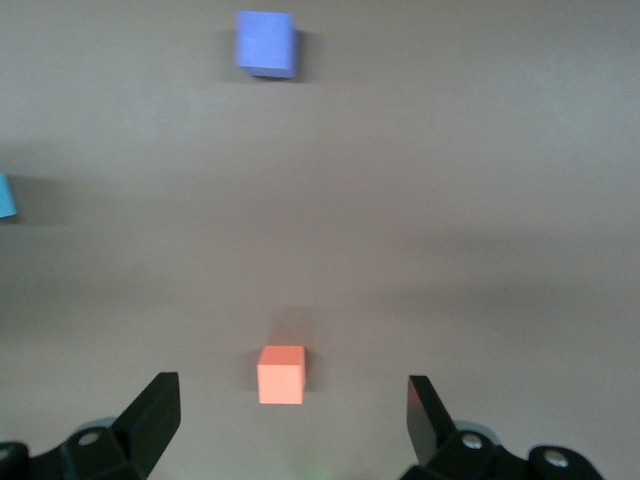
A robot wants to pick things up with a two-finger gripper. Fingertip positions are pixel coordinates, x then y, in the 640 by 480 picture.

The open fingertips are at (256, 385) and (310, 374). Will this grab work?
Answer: Yes

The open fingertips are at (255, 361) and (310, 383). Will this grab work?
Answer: Yes

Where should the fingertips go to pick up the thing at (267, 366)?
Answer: [[255, 372], [309, 373]]

